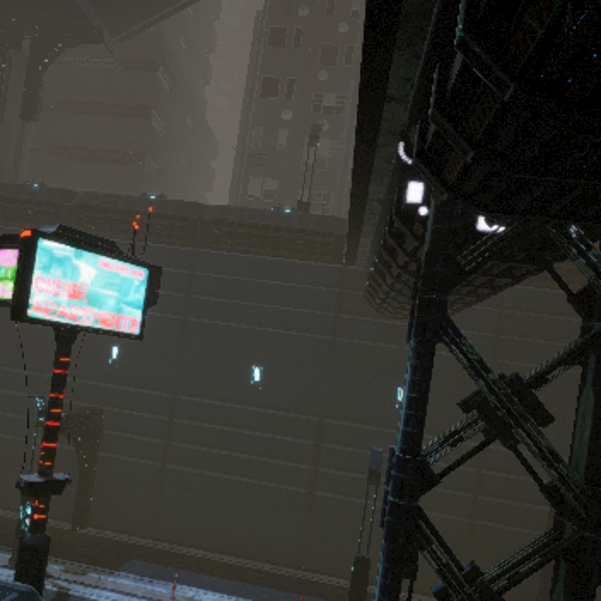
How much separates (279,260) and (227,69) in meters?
69.4

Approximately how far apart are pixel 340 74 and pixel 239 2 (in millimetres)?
57780

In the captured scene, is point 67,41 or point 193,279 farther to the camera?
point 67,41

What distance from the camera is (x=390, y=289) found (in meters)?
15.3

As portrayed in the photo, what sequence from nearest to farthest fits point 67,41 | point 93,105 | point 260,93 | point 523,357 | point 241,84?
point 523,357
point 67,41
point 260,93
point 93,105
point 241,84

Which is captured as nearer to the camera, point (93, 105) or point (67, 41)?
point (67, 41)

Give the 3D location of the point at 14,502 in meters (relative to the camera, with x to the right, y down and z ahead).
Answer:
(-12.15, 8.58, 21.39)

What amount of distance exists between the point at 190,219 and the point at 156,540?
13206 mm

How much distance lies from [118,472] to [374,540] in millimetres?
10501

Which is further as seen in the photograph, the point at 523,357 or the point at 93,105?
the point at 93,105

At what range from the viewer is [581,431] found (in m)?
8.35

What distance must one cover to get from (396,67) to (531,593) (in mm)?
19534

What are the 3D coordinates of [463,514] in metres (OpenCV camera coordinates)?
(5.98, 8.01, 20.16)

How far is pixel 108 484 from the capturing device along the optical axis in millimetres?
21257

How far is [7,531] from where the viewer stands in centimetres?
1894

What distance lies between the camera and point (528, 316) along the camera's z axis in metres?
21.0

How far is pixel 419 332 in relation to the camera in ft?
26.6

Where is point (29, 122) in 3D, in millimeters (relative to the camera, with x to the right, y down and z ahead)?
(-13968, -9053, 27951)

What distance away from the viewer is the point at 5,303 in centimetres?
879

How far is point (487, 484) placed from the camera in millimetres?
20256

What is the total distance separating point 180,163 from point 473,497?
31481 mm

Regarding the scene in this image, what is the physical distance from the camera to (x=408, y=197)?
9563 millimetres

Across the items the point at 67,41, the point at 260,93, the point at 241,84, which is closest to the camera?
the point at 67,41
